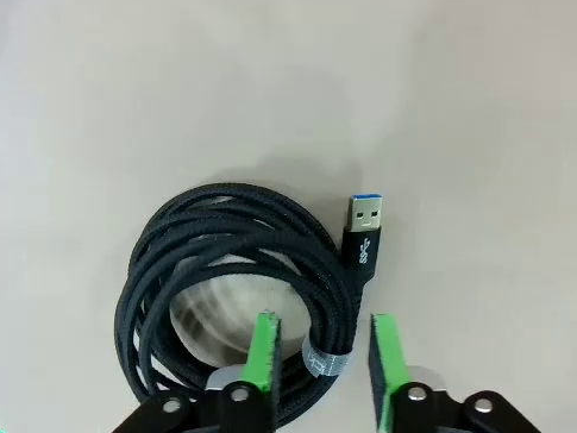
(1) How big is the depth gap between the spot at pixel (347, 77) and the spot at pixel (170, 419)?
Solution: 2 inches.
(2) I need to know which of the spot at pixel (502, 403) and the spot at pixel (327, 287) is farther from the camera.
(A) the spot at pixel (327, 287) (B) the spot at pixel (502, 403)
Solution: (A)
(3) Report the depth value at the spot at pixel (468, 204).
(A) 6 inches (B) 13 inches (C) 3 inches
Solution: (A)
